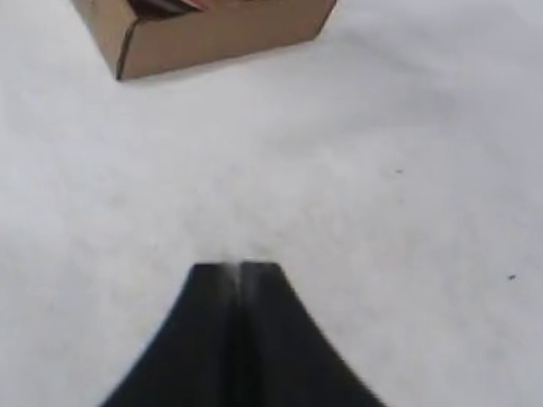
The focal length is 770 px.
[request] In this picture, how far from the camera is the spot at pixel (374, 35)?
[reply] Around 21.8 in.
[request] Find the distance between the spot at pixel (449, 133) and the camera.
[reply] Around 20.3 in.
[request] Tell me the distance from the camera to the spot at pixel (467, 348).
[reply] Around 16.7 in.
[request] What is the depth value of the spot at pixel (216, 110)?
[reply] Around 18.3 in.
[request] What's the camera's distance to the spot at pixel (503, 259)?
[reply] Around 18.4 in.
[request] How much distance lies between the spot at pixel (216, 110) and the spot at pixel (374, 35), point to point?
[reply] Around 6.1 in.
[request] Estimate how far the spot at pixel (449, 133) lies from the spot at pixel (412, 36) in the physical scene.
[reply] Around 3.6 in.
